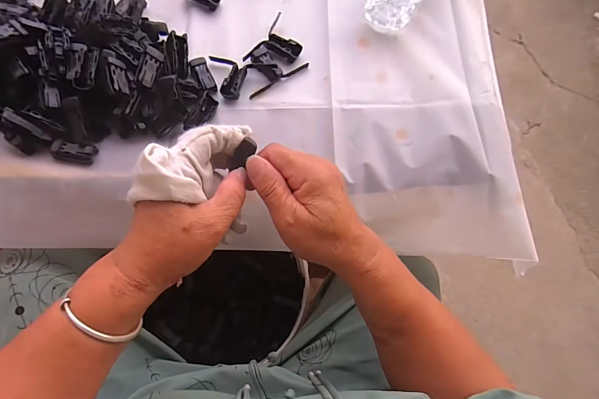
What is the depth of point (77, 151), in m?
0.34
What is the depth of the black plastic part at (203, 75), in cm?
38.2
